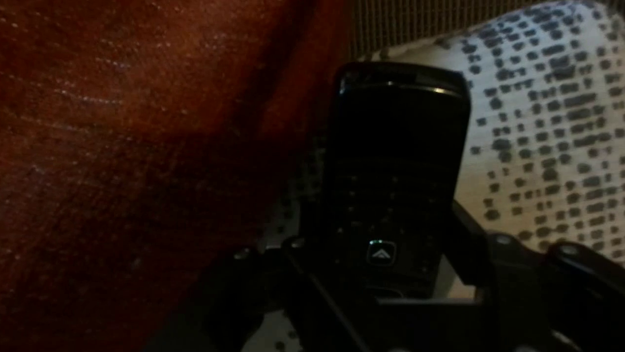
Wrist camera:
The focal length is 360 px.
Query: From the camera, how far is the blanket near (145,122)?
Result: Roughly 13.7 cm.
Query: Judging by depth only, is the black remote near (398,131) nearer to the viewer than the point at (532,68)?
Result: Yes.
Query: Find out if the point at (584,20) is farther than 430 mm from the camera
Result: No.
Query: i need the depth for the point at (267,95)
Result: Roughly 14.7 cm.
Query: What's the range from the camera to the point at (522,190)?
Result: Roughly 17.5 cm.
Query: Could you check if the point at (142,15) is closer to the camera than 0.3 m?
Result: Yes.
